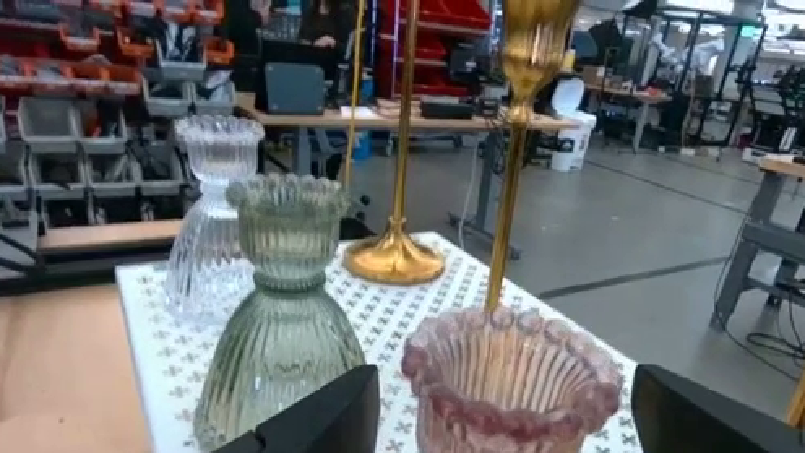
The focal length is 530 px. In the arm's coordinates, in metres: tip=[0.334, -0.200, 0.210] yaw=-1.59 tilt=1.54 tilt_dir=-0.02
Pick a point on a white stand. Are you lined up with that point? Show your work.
White stand: at (142, 301)
Going straight down, the gripper lands at: (499, 406)
Offset right in the image ≈ -0.166 m
Offset up in the image ≈ 0.153 m
Image right, in the arm's axes = (cos(yaw), sin(yaw)) = (cos(-1.59), sin(-1.59)) = (-0.019, -1.000)
Image up, in the arm's axes = (-sin(yaw), cos(yaw)) = (1.000, -0.019)
Move = offset right × image right + offset up × image up = -0.166 × (-0.019, -1.000) + 0.153 × (1.000, -0.019) = (0.156, 0.163) m
Goal = tip + move = (0.334, -0.200) + (0.156, 0.163) = (0.490, -0.037) m
Length of the move = √(0.156² + 0.163²) = 0.226 m
Lined up (within 0.02 m)? 0.226 ≥ 0.02, so no
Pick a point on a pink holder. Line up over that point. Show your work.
Pink holder: at (507, 447)
Going straight down, the gripper lands at: (499, 406)
Offset right in the image ≈ -0.002 m
Offset up in the image ≈ -0.020 m
Image right, in the arm's axes = (cos(yaw), sin(yaw)) = (cos(-1.59), sin(-1.59)) = (-0.019, -1.000)
Image up, in the arm's axes = (-sin(yaw), cos(yaw)) = (1.000, -0.019)
Move = offset right × image right + offset up × image up = -0.002 × (-0.019, -1.000) + (-0.020) × (1.000, -0.019) = (-0.020, 0.002) m
Goal = tip + move = (0.334, -0.200) + (-0.020, 0.002) = (0.314, -0.198) m
Length of the move = √((-0.020)² + 0.002²) = 0.02010 m
Lined up before the move (within 0.02 m)? 0.02010 ≥ 0.02, so no
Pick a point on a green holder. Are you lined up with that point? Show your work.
Green holder: at (275, 309)
Going straight down, the gripper lands at: (499, 406)
Offset right in the image ≈ -0.069 m
Offset up in the image ≈ 0.068 m
Image right, in the arm's axes = (cos(yaw), sin(yaw)) = (cos(-1.59), sin(-1.59)) = (-0.019, -1.000)
Image up, in the arm's axes = (-sin(yaw), cos(yaw)) = (1.000, -0.019)
Move = offset right × image right + offset up × image up = -0.069 × (-0.019, -1.000) + 0.068 × (1.000, -0.019) = (0.069, 0.068) m
Goal = tip + move = (0.334, -0.200) + (0.069, 0.068) = (0.403, -0.132) m
Length of the move = √(0.069² + 0.068²) = 0.097 m
Lined up (within 0.02 m)? 0.097 ≥ 0.02, so no
